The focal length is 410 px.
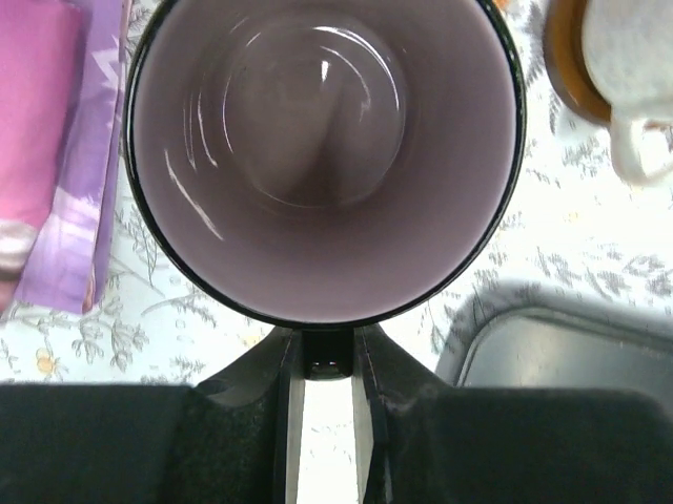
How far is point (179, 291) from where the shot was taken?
264 mm

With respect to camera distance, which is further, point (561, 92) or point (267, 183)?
point (561, 92)

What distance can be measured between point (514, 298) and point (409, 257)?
0.603ft

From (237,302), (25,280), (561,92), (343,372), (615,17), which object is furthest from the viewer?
(25,280)

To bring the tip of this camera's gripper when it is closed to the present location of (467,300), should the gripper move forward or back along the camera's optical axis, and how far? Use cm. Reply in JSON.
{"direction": "forward", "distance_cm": 11.3}

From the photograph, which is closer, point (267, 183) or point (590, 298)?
point (267, 183)

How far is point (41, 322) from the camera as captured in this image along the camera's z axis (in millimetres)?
270

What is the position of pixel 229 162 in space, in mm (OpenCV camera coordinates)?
(-32, -28, 121)

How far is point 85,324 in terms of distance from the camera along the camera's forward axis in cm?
27.0

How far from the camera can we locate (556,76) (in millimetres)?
225

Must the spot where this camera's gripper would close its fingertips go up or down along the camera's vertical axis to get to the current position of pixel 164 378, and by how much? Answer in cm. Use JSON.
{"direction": "down", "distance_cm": 6.4}

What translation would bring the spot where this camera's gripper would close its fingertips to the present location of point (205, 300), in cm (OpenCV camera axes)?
(-8.3, 1.0, 11.6)

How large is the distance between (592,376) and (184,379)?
27.6 cm

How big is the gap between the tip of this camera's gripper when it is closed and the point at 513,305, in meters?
0.163

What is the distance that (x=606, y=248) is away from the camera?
9.98 inches

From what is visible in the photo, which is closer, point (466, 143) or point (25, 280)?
point (466, 143)

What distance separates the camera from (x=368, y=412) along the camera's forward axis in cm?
6.7

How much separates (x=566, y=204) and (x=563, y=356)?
0.332 feet

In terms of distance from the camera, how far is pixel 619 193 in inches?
9.68

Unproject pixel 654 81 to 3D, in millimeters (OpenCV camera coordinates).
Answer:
(134, -75, 172)

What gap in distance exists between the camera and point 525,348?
0.268m

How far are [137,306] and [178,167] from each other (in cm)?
20.2

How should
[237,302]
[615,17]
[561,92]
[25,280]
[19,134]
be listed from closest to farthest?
1. [237,302]
2. [615,17]
3. [19,134]
4. [561,92]
5. [25,280]

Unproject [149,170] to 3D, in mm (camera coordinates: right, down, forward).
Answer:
(-40, -19, 87)

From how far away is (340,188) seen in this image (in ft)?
0.434

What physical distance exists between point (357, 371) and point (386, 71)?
8.5 centimetres
